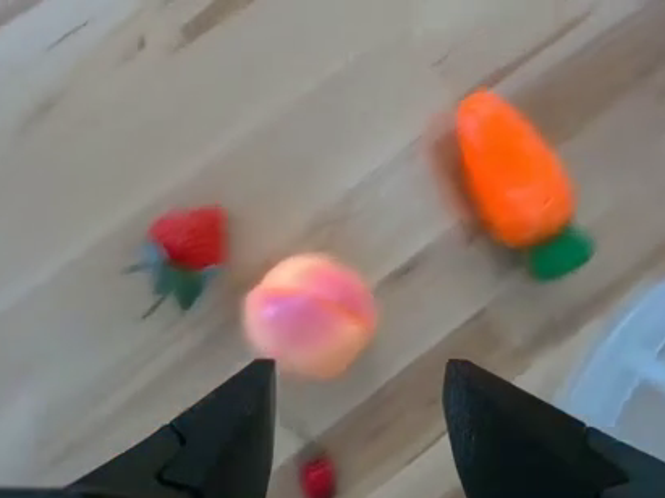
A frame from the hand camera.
If we keep only the pixel columns to the left of the strawberry near column 186, row 241's center, is the peach near column 311, row 316's center kept?
a: yes
b: no
b
When the peach near column 311, row 316 is pulled away from the strawberry near column 186, row 241, which side of the peach near column 311, row 316 goes first, right or left?
a: right
b: left
a
